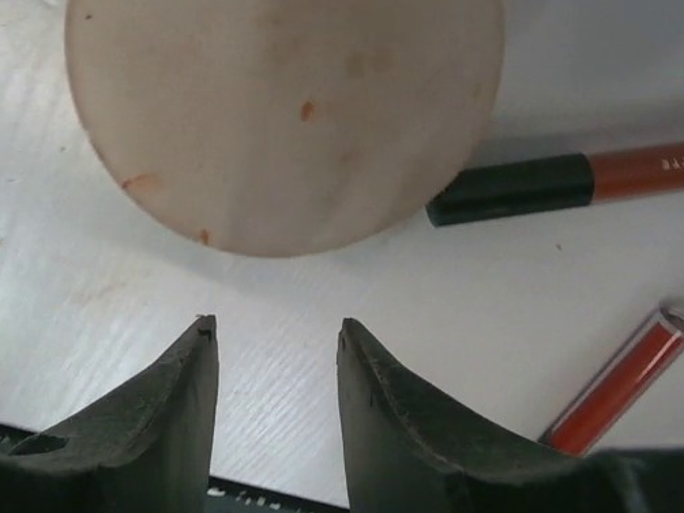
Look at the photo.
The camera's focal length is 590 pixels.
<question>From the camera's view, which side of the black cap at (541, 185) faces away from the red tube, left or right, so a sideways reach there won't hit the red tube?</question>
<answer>left</answer>
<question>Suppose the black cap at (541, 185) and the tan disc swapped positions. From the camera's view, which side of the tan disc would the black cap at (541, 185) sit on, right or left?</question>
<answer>left</answer>
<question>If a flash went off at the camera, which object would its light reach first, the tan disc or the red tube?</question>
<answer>the tan disc</answer>
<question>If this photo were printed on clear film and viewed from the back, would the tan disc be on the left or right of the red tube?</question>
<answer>right</answer>
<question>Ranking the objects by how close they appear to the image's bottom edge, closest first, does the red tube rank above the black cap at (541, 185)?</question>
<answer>yes</answer>
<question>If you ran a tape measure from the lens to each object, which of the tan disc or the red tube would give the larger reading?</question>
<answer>the red tube</answer>
